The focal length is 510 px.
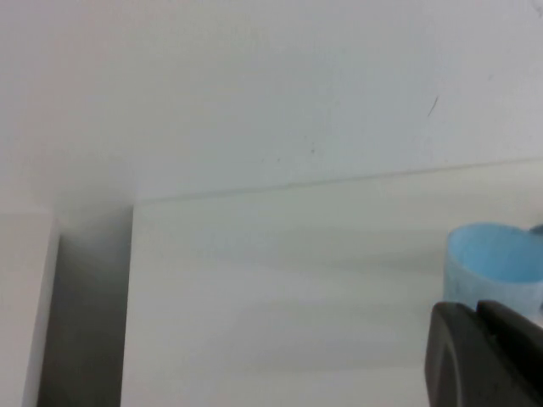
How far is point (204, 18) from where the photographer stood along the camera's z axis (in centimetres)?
49.0

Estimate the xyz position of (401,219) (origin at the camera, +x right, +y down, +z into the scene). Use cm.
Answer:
(14.7, 1.0, 56.7)

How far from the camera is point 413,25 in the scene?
0.553 metres

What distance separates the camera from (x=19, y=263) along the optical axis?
51.3 cm

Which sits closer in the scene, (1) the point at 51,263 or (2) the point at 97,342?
(1) the point at 51,263

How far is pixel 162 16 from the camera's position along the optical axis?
1.570ft

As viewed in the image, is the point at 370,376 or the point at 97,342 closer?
the point at 370,376

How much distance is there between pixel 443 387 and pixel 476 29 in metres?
0.561

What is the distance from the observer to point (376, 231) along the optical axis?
54.8 cm

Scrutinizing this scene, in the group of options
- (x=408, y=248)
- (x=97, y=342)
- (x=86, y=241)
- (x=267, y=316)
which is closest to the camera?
(x=267, y=316)

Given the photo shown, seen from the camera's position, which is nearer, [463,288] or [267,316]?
[463,288]

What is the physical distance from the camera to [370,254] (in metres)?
0.516

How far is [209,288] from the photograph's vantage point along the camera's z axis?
47.6 centimetres

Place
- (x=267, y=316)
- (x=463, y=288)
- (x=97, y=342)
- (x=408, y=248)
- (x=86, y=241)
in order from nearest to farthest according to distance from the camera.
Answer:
(x=463, y=288) → (x=267, y=316) → (x=408, y=248) → (x=86, y=241) → (x=97, y=342)

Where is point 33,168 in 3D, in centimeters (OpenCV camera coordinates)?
(-24.7, -4.4, 54.4)

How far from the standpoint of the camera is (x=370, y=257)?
512 mm

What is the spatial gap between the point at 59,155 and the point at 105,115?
68 mm

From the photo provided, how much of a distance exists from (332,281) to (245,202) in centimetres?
16.6

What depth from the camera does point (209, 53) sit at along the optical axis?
0.512 metres

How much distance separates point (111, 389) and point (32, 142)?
40.1 centimetres

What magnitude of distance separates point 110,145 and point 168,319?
0.686 ft

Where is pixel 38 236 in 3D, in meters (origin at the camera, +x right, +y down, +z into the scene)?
(-0.245, 0.028, 0.551)
